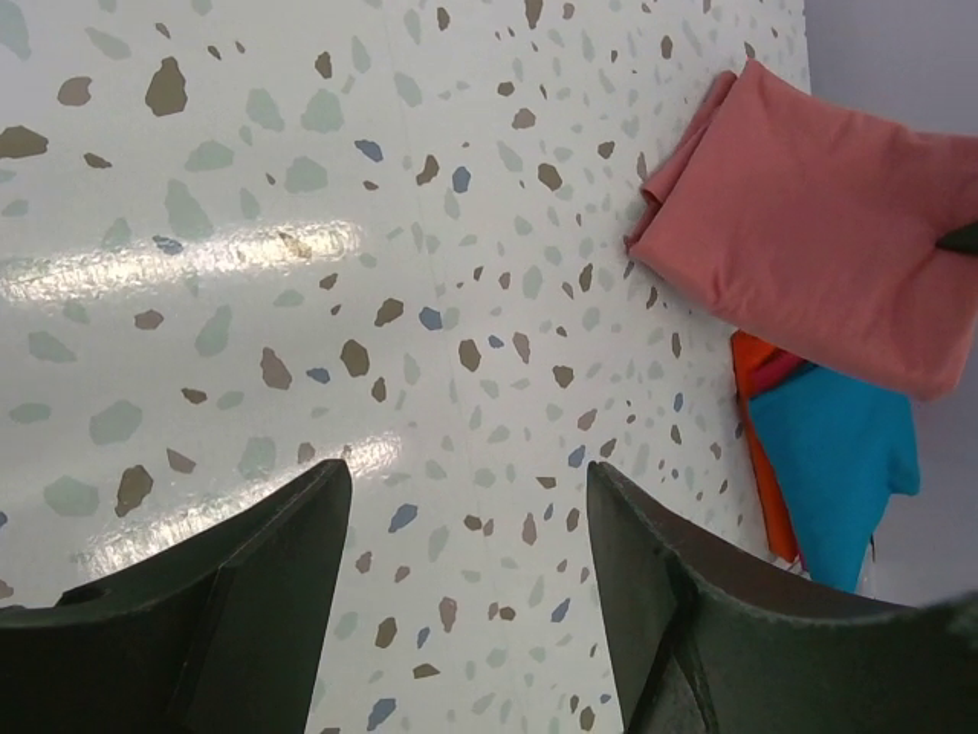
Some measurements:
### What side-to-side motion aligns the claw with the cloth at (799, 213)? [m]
0.233 m to the right

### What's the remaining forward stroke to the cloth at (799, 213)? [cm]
29.7 cm

